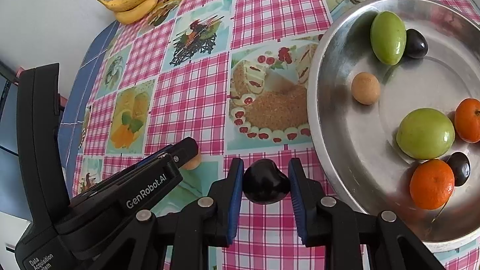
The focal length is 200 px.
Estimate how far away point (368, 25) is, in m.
0.17
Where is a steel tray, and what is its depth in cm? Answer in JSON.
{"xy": [326, 149], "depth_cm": 12.8}
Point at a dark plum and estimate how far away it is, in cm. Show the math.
Pixel: (265, 186)
Edges: (248, 166), (279, 201)
Size in the image = √((279 - 248)² + (201 - 166)²) = 47 px
Real size ≈ 2.6 cm
Distance = focal length × real size / size in the image = 200 × 2.6 / 47 = 11.1 cm
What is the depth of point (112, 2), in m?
0.35
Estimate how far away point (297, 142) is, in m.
0.17
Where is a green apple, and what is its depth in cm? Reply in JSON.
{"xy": [424, 133], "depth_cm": 10.7}
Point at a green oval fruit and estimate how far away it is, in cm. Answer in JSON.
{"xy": [388, 37], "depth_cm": 14.1}
